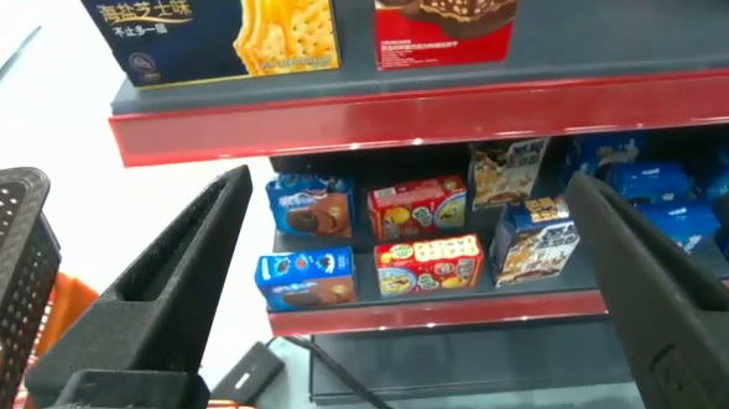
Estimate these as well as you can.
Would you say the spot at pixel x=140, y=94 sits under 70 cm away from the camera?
yes
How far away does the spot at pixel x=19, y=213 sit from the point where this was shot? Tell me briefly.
The spot at pixel x=19, y=213 appears at a camera distance of 32.6 cm.
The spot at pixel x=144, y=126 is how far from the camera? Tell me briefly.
Looking through the camera, the spot at pixel x=144, y=126 is about 29.8 cm away.
